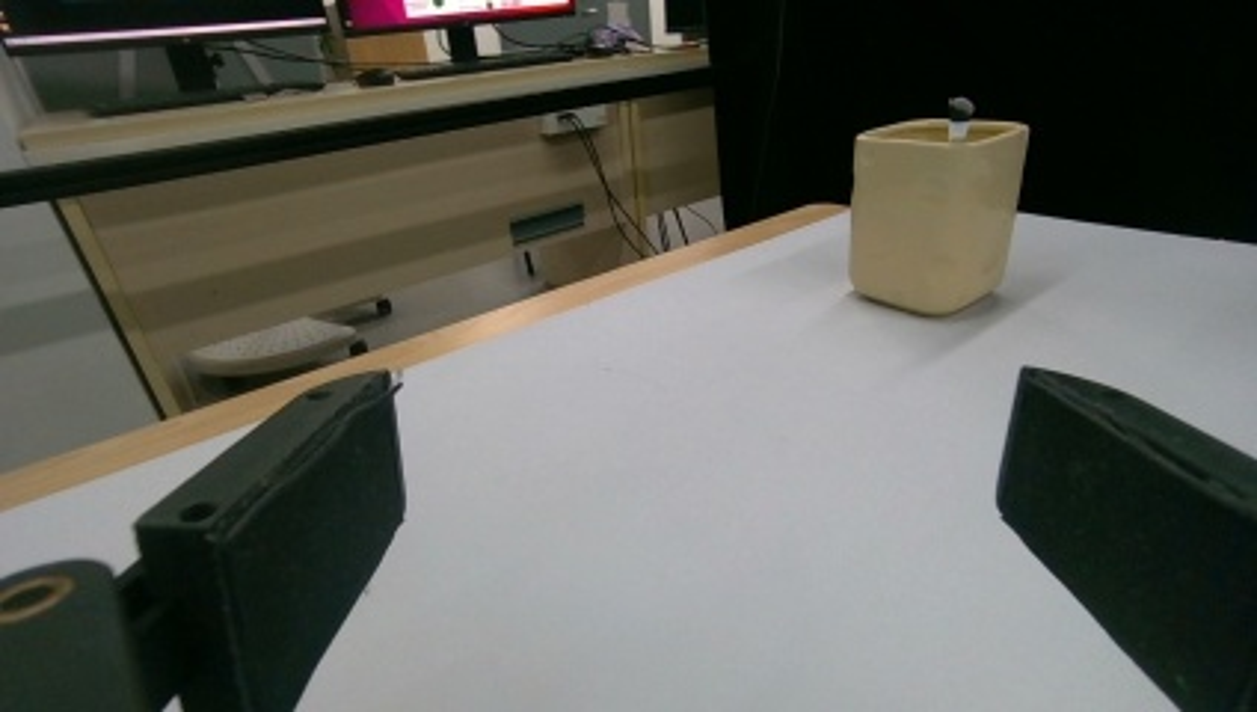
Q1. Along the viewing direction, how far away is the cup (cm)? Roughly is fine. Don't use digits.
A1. thirty-seven centimetres

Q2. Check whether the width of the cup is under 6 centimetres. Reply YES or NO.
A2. NO

